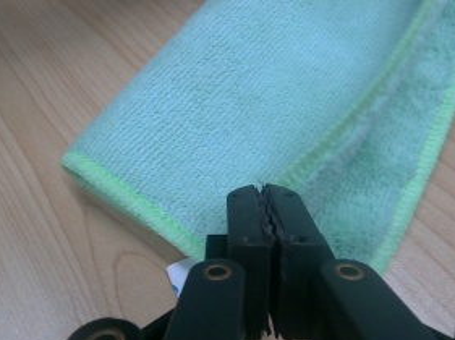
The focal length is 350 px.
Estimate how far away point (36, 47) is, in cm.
19.2
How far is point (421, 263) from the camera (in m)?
0.127
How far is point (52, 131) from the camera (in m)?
0.166
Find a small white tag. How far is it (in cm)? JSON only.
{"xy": [175, 274], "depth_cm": 12.3}
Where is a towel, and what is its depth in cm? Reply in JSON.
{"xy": [295, 94], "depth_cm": 15.9}
